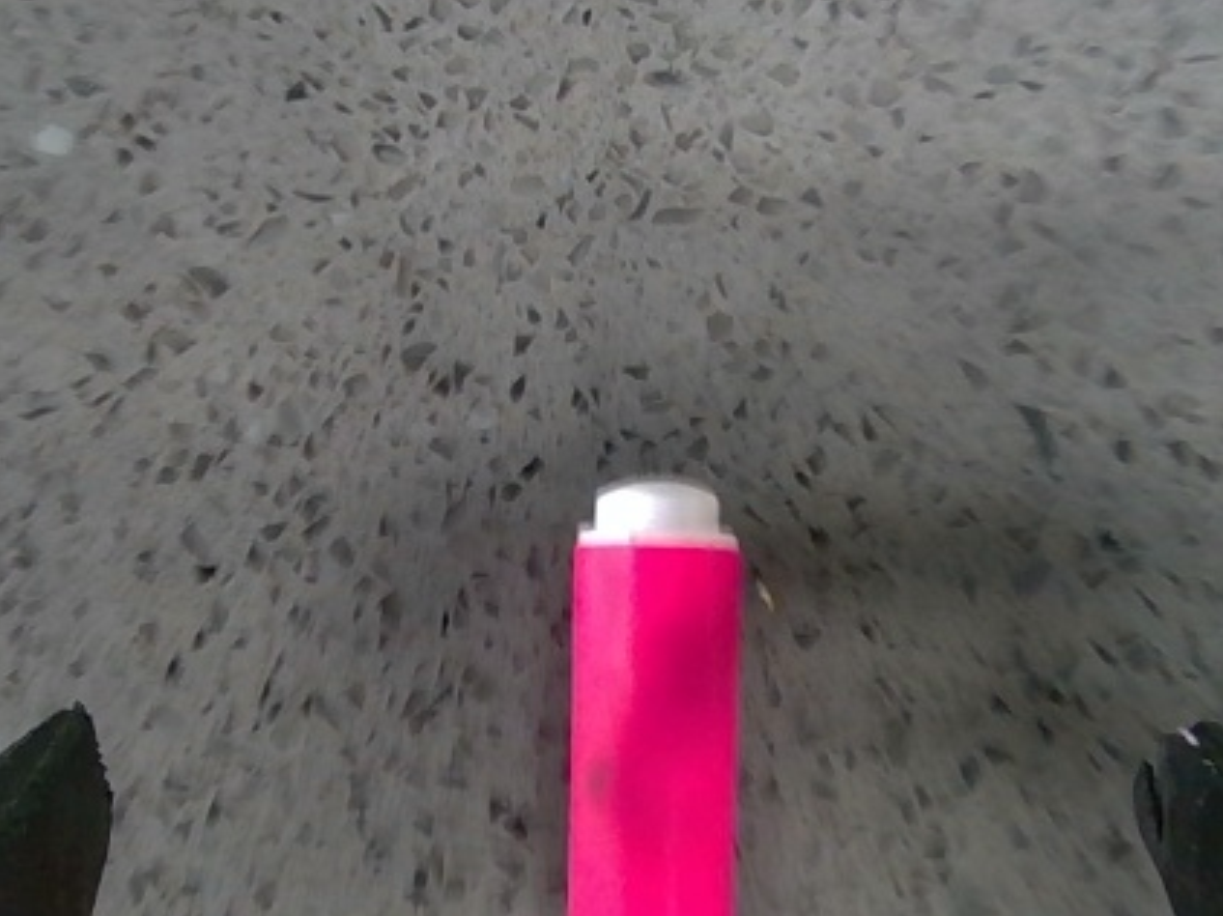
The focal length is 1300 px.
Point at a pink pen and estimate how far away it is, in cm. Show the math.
Pixel: (653, 558)
Opposite edges: (569, 814), (734, 818)
Apparent size = √((734 − 569)² + (818 − 814)²) = 165 px
True size ≈ 1.4 cm
Distance = focal length × true size / apparent size = 1300 × 1.4 / 165 = 11.0 cm
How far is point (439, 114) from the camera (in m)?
0.137
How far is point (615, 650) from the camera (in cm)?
11.0
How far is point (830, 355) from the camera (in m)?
0.132
